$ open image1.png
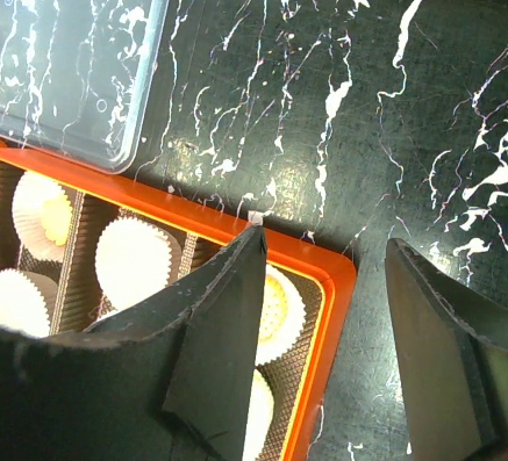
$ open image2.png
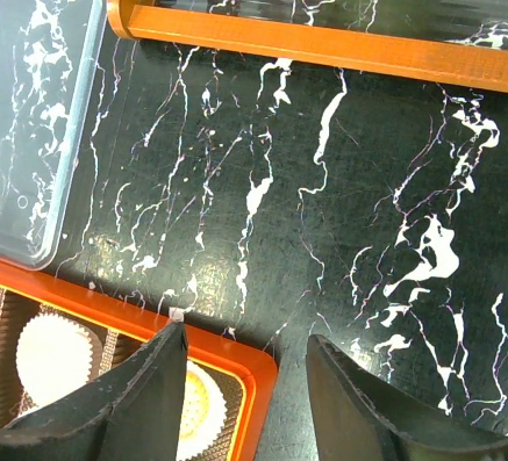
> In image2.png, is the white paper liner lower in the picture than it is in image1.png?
yes
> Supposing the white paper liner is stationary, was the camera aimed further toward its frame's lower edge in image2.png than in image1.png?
no
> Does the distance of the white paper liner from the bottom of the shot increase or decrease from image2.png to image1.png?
increase
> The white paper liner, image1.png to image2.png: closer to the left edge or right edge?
left edge
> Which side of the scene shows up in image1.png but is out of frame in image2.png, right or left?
left
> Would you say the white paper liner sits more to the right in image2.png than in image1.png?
no
